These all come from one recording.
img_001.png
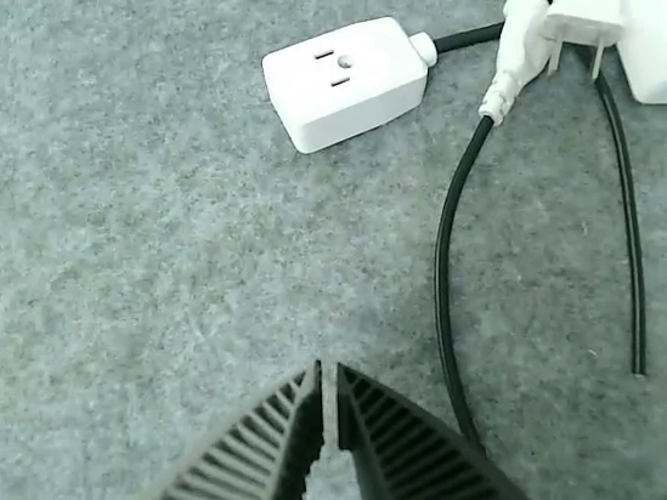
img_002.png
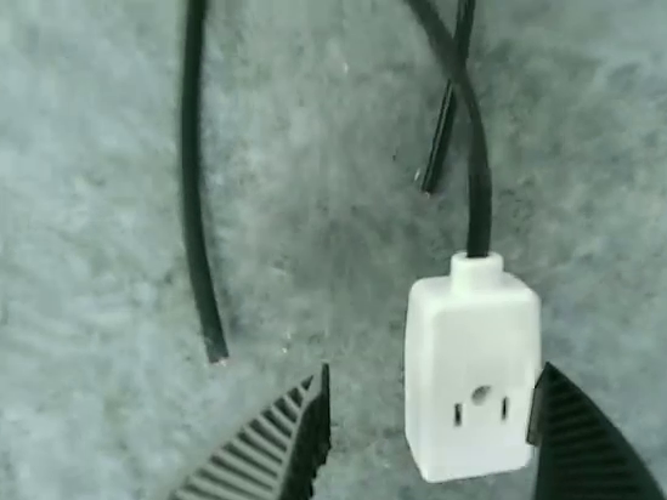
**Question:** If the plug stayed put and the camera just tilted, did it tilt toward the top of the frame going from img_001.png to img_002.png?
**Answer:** Yes.

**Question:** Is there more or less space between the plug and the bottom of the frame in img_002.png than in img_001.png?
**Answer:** Less.

